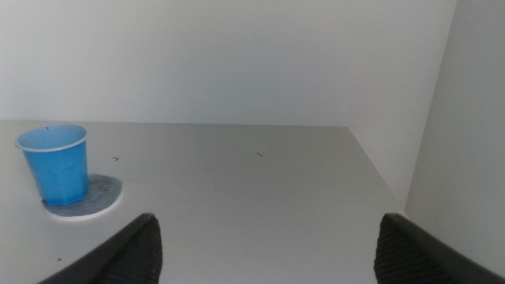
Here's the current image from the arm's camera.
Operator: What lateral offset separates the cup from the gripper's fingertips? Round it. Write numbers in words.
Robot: Left by twenty-three centimetres
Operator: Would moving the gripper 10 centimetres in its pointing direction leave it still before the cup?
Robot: Yes
